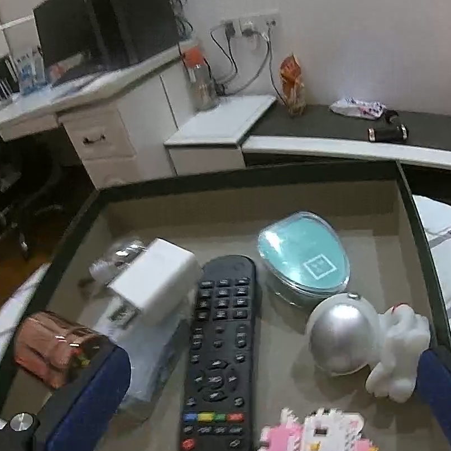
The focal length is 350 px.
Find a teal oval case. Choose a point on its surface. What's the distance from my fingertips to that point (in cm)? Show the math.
Where the fingertips would meet: pixel (274, 347), depth ≈ 12.9 cm
Teal oval case: pixel (306, 255), depth ≈ 22.8 cm
Forward = object depth − fingertip depth = 22.8 − 12.9 = 9.9 cm
Right of the fingertips ≈ 2.2 cm
Down from the fingertips ≈ -3.4 cm
Distance = √(forward² + right² + down²) = √(9.9² + 2.2² + (-3.4)²) = 10.7 cm
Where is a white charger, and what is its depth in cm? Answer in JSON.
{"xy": [153, 283], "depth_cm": 20.1}
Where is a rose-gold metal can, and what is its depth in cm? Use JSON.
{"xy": [55, 355], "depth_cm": 16.6}
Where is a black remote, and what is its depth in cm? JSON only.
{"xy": [220, 361], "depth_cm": 20.2}
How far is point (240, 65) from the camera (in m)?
1.230
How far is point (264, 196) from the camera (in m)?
0.291
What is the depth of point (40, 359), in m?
0.169
